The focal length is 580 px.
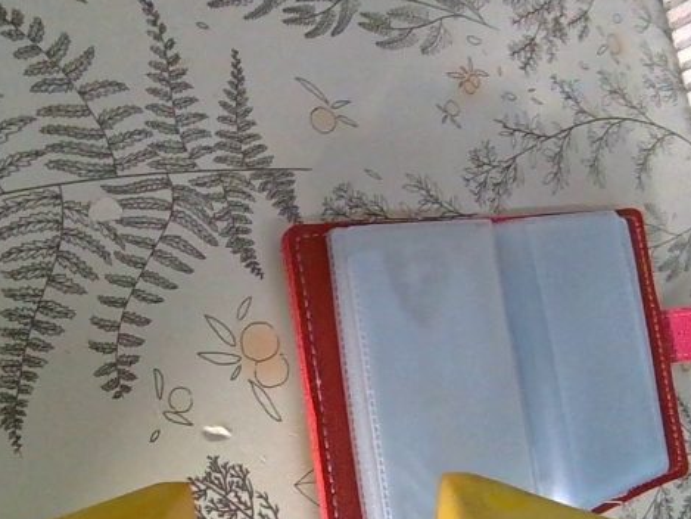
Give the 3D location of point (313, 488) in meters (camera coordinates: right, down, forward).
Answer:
(-0.008, 0.059, 0.144)

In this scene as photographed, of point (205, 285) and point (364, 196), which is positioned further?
point (364, 196)

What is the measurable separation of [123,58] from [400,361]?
10.2cm

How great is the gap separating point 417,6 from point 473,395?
5.01 inches

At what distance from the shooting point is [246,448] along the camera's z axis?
13.6 cm

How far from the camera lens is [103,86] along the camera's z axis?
0.440ft

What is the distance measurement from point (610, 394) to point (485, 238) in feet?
0.247

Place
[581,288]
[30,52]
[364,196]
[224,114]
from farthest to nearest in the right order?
[581,288] → [364,196] → [224,114] → [30,52]

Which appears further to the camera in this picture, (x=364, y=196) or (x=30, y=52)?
(x=364, y=196)

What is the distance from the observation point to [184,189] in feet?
0.461

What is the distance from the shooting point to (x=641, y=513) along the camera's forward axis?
21.4 centimetres

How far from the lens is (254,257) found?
147 mm

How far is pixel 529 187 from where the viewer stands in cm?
21.1

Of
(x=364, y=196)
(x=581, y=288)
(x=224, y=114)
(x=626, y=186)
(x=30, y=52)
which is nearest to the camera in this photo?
(x=30, y=52)

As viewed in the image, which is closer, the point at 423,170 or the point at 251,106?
the point at 251,106

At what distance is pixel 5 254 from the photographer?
11.6 centimetres

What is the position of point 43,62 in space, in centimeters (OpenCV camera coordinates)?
(-6.9, -4.5, 12.8)

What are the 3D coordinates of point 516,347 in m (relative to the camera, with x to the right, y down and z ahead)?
(0.053, 0.027, 0.180)

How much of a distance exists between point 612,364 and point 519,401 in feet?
0.164

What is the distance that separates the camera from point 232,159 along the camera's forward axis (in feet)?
0.489

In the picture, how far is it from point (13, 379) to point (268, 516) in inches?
2.65

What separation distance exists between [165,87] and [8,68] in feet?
0.116

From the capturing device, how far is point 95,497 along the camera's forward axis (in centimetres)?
11.6
